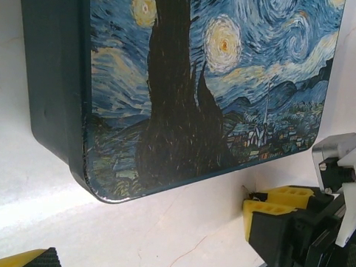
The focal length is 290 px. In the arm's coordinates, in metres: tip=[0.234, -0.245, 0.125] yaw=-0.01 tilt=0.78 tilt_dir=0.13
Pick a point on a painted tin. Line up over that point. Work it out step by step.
Painted tin: at (204, 74)
Spot straight below the gripper: (68, 171)
Gap right in the picture ≈ 0.034 m
Gap up in the picture ≈ 0.055 m
Picture right, in the arm's axes = (cos(yaw), sin(yaw)) = (cos(-0.01), sin(-0.01)) = (1.000, -0.010)
Picture up, in the arm's axes = (-sin(yaw), cos(yaw)) = (0.010, 1.000)
Move = gap right × picture right + gap up × picture up = 0.034 × (1.000, -0.010) + 0.055 × (0.010, 1.000) = (0.035, 0.055) m
New position = tip + move = (0.234, -0.245) + (0.035, 0.055) = (0.269, -0.190) m
Distance to move = √(0.035² + 0.055²) = 0.065 m
Lined up already (within 0.02 m)? 0.065 ≥ 0.02, so no
